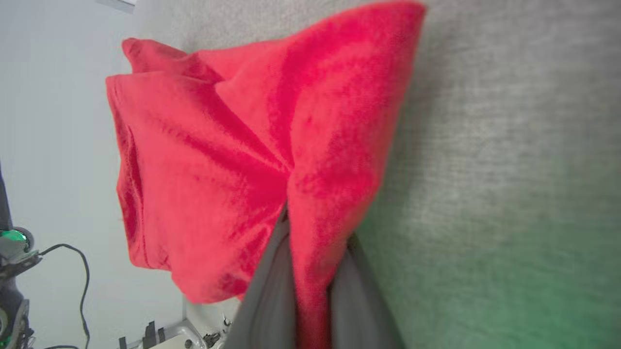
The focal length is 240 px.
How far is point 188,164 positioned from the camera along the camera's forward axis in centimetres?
13.3

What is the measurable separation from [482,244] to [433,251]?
1.4 cm

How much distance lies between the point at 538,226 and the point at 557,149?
2.0cm

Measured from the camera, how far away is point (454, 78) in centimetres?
6.6

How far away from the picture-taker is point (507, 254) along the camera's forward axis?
62mm

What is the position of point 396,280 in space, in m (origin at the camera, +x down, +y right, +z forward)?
(0.040, 0.032, 0.086)

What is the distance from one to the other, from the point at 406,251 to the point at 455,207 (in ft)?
0.075

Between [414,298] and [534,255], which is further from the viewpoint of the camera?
[414,298]

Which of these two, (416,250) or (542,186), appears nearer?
(542,186)

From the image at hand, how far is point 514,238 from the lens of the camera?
0.061m

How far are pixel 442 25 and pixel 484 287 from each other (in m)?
0.077

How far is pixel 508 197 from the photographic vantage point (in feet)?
0.199

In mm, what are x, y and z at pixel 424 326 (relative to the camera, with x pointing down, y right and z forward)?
(55, 40, 81)

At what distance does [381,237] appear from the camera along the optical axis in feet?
0.287

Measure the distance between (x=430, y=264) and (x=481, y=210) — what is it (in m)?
0.024

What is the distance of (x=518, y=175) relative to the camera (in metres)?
0.058

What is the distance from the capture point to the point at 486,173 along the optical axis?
0.063 m

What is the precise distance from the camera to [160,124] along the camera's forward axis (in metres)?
0.144

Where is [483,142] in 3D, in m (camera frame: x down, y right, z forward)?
(-0.008, 0.047, 0.063)
